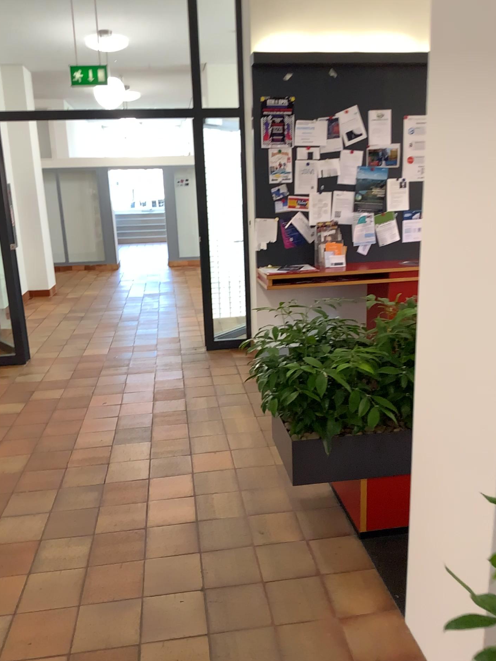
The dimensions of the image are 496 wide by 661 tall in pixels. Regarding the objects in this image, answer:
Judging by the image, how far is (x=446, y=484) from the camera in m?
1.70

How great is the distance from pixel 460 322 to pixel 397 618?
4.14 feet

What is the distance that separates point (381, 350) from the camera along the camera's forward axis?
248cm

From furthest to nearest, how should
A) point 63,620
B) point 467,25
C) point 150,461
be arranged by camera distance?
point 150,461 → point 63,620 → point 467,25

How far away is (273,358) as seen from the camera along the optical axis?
2.52 meters

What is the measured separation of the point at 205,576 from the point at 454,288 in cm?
163

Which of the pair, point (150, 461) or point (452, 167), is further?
point (150, 461)

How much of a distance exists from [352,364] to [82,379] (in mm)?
3188

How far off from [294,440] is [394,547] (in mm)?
662

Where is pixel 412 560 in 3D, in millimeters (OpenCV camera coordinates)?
(570, 796, 1938)

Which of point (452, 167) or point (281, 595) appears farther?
point (281, 595)

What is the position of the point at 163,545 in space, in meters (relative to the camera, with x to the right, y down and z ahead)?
(-0.40, 1.00, 2.62)

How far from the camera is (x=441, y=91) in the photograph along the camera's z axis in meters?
1.56

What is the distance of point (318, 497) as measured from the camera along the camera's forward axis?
2985 mm

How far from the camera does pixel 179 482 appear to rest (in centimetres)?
319

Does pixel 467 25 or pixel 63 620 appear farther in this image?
pixel 63 620

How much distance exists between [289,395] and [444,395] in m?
0.84

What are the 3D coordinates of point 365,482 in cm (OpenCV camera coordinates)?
(54, 70, 257)

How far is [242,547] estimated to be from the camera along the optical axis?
2.58m

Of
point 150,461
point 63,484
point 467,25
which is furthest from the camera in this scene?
point 150,461

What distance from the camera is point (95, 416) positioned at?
13.5ft

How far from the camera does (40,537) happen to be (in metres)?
2.70

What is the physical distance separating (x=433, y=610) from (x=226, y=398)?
2.73 meters
